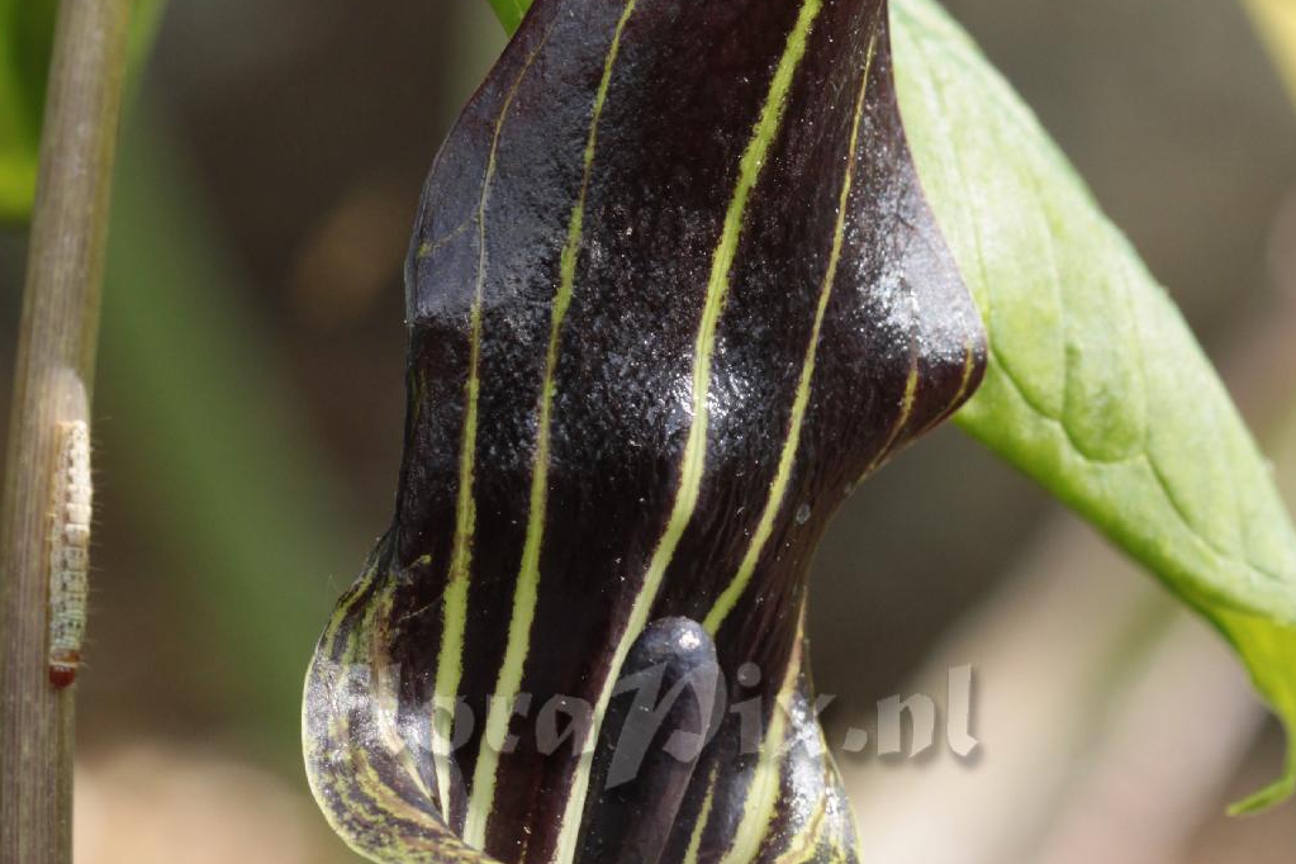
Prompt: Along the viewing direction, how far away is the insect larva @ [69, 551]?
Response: From where the picture was taken, the insect larva @ [69, 551] is about 16.2 cm away.

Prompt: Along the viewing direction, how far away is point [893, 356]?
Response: From where the picture was taken, point [893, 356] is about 17.0 cm away.

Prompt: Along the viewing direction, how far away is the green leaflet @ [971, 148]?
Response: From where the picture was taken, the green leaflet @ [971, 148] is about 17.8 cm away.

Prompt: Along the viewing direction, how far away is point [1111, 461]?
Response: From where the picture was taken, point [1111, 461] is about 17.7 cm away.

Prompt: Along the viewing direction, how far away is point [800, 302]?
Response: From where the picture was taken, point [800, 302] is about 17.0 cm away.

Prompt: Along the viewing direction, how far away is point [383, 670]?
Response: From where the picture was taken, point [383, 670] is about 17.1 cm away.

